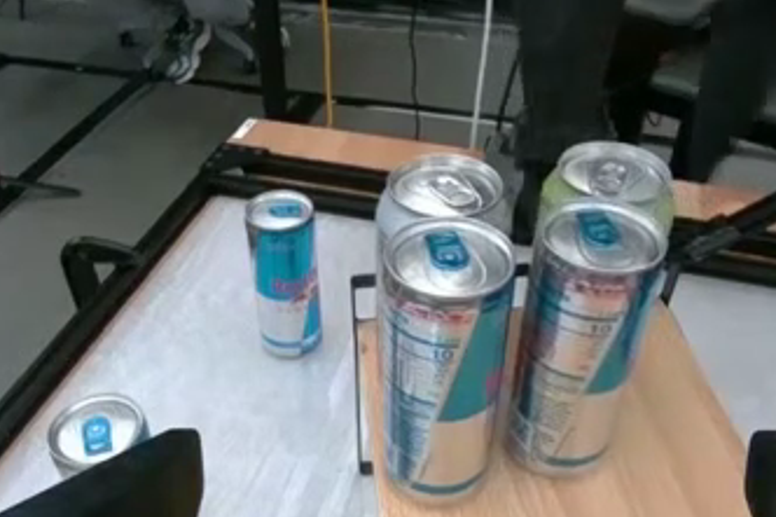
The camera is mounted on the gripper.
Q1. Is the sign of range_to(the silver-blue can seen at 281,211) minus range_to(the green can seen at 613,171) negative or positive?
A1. Positive

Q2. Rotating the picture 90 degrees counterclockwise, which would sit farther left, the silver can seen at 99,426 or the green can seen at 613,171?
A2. The green can

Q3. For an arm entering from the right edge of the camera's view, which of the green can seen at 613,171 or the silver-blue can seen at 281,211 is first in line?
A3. The green can

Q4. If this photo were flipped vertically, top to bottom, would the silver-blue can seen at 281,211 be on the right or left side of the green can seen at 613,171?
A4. Left

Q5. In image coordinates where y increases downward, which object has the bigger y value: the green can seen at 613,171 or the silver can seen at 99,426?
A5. The silver can

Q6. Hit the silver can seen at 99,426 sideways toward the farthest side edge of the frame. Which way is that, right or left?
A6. Right

